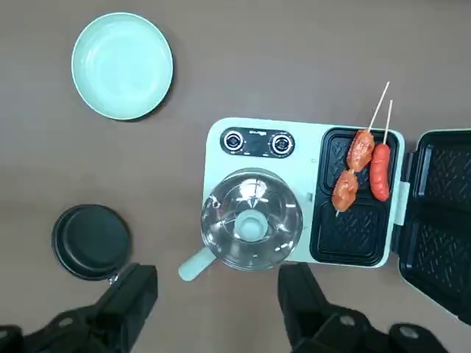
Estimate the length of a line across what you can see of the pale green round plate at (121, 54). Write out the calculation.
Actual size ≈ 19.7 cm
Edge pixels: (71, 66), (172, 66)
Apparent size = 172 - 71 = 101 px
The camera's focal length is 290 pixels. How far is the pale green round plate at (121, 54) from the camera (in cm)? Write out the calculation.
Depth = focal length × actual size / apparent size = 290 × 19.7 / 101 = 56.6 cm
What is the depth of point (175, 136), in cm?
57.6
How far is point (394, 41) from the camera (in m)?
0.534
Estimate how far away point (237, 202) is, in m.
0.430
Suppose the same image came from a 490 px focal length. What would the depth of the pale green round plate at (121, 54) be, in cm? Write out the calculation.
Depth = focal length × actual size / apparent size = 490 × 19.7 / 101 = 95.6 cm
